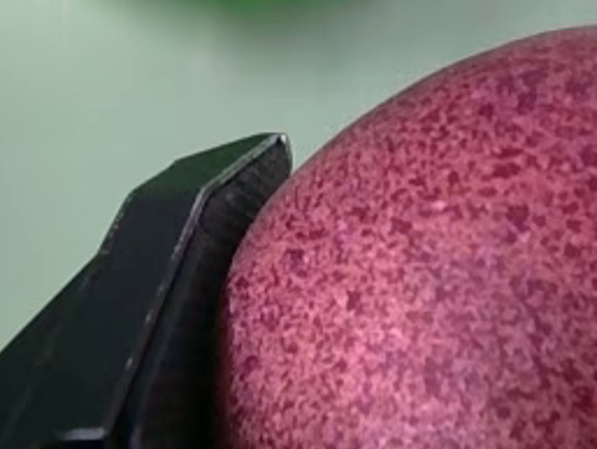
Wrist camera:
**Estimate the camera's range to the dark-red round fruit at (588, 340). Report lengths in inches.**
roughly 2.3 in

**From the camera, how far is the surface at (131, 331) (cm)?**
roughly 6.7 cm

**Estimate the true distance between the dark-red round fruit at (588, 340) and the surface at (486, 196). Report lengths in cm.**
roughly 1.2 cm

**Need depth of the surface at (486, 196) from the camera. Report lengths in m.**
roughly 0.064 m

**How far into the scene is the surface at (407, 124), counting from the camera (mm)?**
roughly 72 mm

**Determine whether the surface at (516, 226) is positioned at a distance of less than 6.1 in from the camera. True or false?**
true

